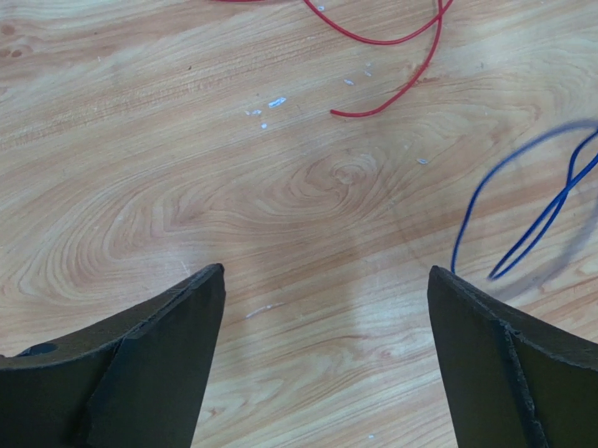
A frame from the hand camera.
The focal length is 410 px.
depth from camera for the surface at (x=276, y=303)
Give it in millimeters. Number only.
Answer:
198
How far is the surface at (x=24, y=178) from where the picture was taken in millimeters? Number only.
Answer:
193
What's the camera's distance to the surface at (x=483, y=48) in millimeters? Number only.
Answer:
211
Please report the distance between the lens and the surface at (x=161, y=137). Give it in millimeters. Number only.
Answer:
198
I want to know how far the surface at (x=263, y=140) is from the camera. Give it in millimeters. Number only.
Answer:
201
Tell me how far into the scene the surface at (x=78, y=262) sits, measured from the camera. Give it in millimeters. Number only.
Answer:
193
Between the surface at (x=78, y=262) and the surface at (x=95, y=117), how far is it in millimeters? Number only.
Answer:
68
Need depth of the surface at (x=95, y=117) from the camera. Give it in millimeters. Number only.
Answer:
196
